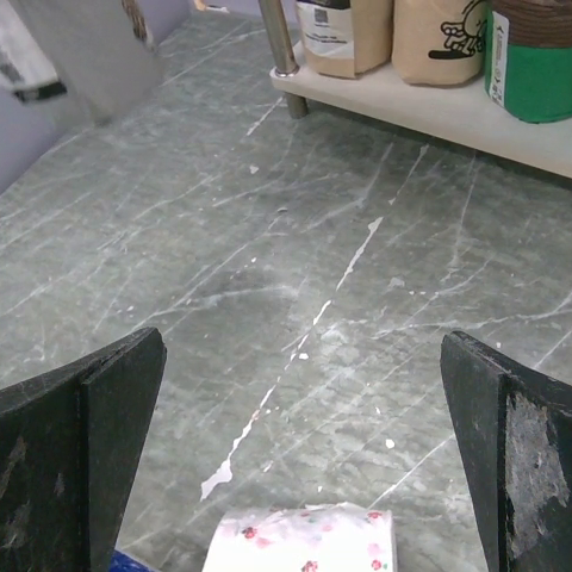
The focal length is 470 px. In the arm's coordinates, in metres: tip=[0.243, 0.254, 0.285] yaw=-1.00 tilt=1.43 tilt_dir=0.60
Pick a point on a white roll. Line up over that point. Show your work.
White roll: at (347, 536)
Going straight down, the gripper lands at: (382, 476)
Offset right in the image ≈ -0.018 m
Offset up in the image ≈ -0.048 m
Image right, in the arm's axes = (cos(yaw), sin(yaw)) = (cos(-1.00), sin(-1.00)) = (0.540, -0.841)
Image up, in the arm's axes = (-sin(yaw), cos(yaw)) = (0.841, 0.540)
Move = offset right · image right + offset up · image up = -0.018 · (0.540, -0.841) + (-0.048) · (0.841, 0.540) = (-0.050, -0.011) m
New position = tip + move = (0.243, 0.254) + (-0.050, -0.011) = (0.193, 0.243) m
Length of the move = √((-0.050)² + (-0.011)²) = 0.051 m
Already lined up (within 0.02 m)? 0.051 ≥ 0.02, so no
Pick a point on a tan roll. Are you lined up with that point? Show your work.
Tan roll: at (439, 35)
Going straight down, the gripper lands at: (382, 476)
Offset right in the image ≈ 0.091 m
Offset up in the image ≈ 0.369 m
Image right, in the arm's axes = (cos(yaw), sin(yaw)) = (cos(-1.00), sin(-1.00)) = (0.540, -0.841)
Image up, in the arm's axes = (-sin(yaw), cos(yaw)) = (0.841, 0.540)
Move = offset right · image right + offset up · image up = 0.091 · (0.540, -0.841) + 0.369 · (0.841, 0.540) = (0.359, 0.123) m
New position = tip + move = (0.243, 0.254) + (0.359, 0.123) = (0.602, 0.377) m
Length of the move = √(0.359² + 0.123²) = 0.379 m
Lined up (within 0.02 m)? 0.379 ≥ 0.02, so no
